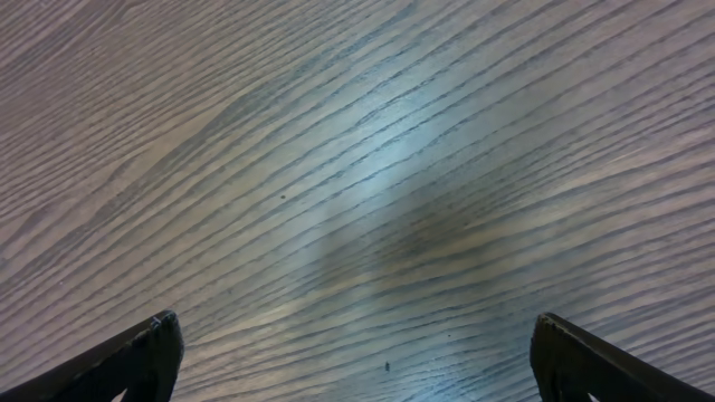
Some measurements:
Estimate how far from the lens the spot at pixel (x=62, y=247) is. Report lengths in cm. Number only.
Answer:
23.3
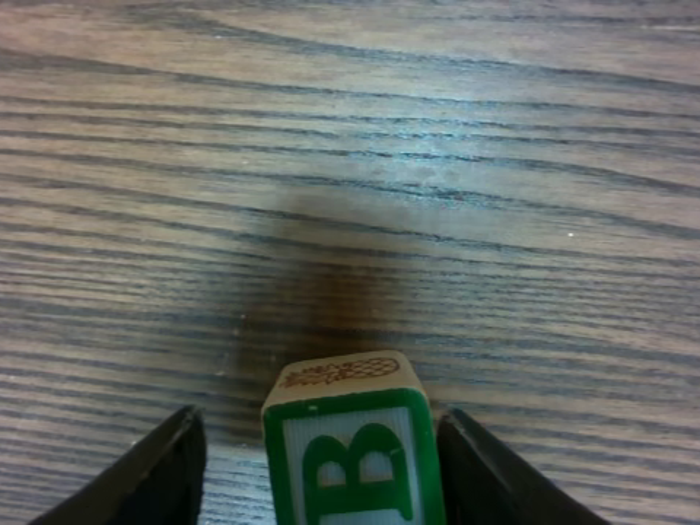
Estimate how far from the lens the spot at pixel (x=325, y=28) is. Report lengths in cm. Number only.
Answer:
11.0
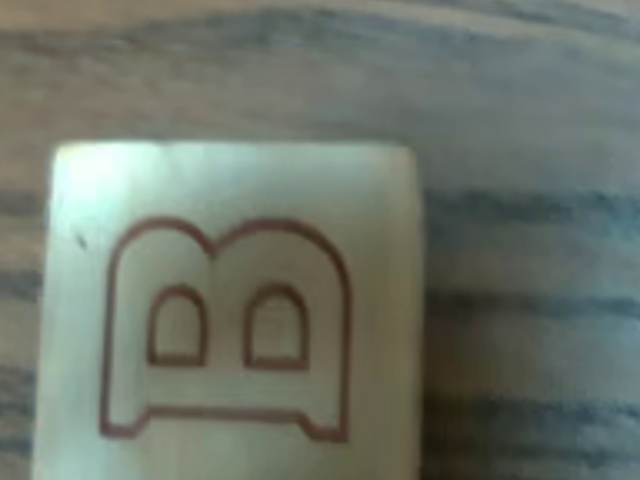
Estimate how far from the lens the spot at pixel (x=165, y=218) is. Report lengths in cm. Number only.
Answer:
8.4
